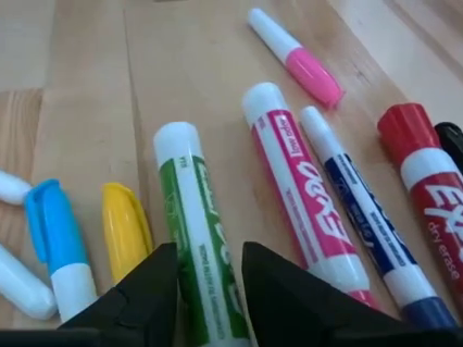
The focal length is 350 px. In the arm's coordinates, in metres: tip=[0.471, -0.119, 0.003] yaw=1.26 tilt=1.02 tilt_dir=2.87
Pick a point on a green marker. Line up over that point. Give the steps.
Green marker: pixel (200, 272)
Spot straight below the gripper: (213, 260)
Offset right in the picture ≈ -0.004 m
Offset up in the picture ≈ -0.007 m
Picture right, in the arm's axes = (cos(yaw), sin(yaw)) = (cos(1.26), sin(1.26)) = (0.306, 0.952)
Picture up, in the arm's axes = (-sin(yaw), cos(yaw)) = (-0.952, 0.306)
Move = offset right × picture right + offset up × picture up = -0.004 × (0.306, 0.952) + (-0.007) × (-0.952, 0.306) = (0.005, -0.006) m
Target = tip + move = (0.471, -0.119) + (0.005, -0.006) = (0.476, -0.125) m
Length of the move = √(0.005² + (-0.006)²) = 0.008 m
Lined up before the move (within 0.02 m)? 0.008 < 0.02, so yes
